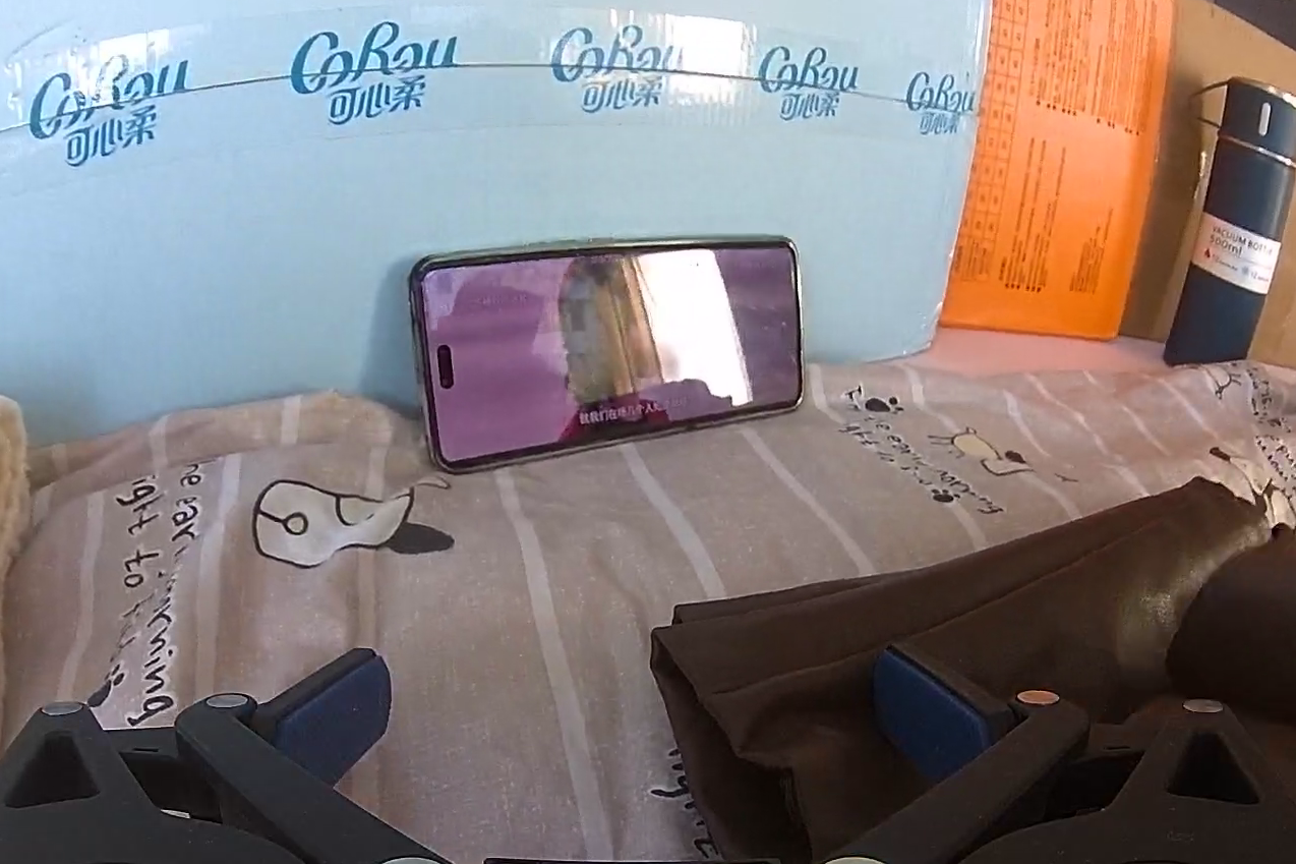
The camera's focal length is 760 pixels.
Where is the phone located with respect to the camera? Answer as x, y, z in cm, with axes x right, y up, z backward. (-2.3, 4.5, -27.0)
